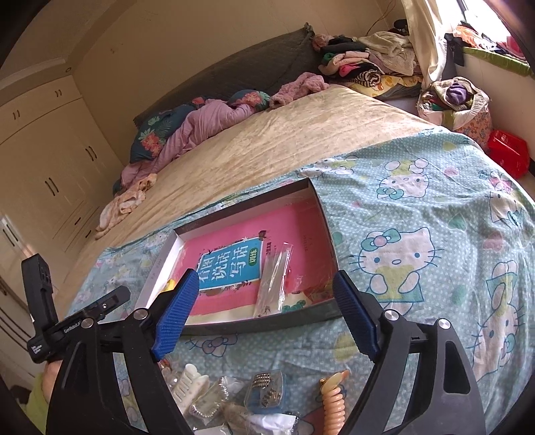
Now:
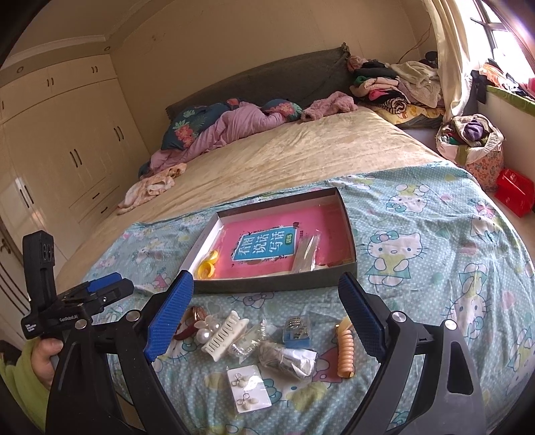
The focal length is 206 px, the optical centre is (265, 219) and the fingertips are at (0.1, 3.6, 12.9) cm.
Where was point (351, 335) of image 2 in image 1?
[342, 394]
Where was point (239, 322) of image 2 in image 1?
[195, 380]
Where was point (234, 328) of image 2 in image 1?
[191, 387]
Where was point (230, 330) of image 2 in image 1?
[187, 390]
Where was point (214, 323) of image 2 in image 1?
[173, 377]
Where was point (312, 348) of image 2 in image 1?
[290, 409]
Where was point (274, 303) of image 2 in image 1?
[237, 350]
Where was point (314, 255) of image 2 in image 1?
[282, 281]
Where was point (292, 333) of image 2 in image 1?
[261, 394]
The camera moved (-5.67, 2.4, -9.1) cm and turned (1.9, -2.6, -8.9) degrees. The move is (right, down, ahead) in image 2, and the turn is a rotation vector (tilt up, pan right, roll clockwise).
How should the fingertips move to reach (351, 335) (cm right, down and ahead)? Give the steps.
Match in image 1: (342, 394)
Lens distortion: too large to triangulate
Estimated depth ≈ 20.3 cm
Right of the camera ≈ 10.4 cm
Down from the camera ≈ 13.9 cm
Offset = (right, down, depth) − fingertips = (10.4, 13.9, 20.3) − (0.1, 3.6, 12.9) = (10.3, 10.3, 7.4) cm
Between the fingers? no
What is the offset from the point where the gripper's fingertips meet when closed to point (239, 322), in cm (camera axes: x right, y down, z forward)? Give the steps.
Match in image 1: (195, 380)
Lens distortion: too large to triangulate
Estimated depth ≈ 24.5 cm
Right of the camera ≈ -3.4 cm
Down from the camera ≈ 13.4 cm
Offset = (right, down, depth) − fingertips = (-3.4, 13.4, 24.5) − (0.1, 3.6, 12.9) = (-3.5, 9.8, 11.6) cm
Between the fingers? no
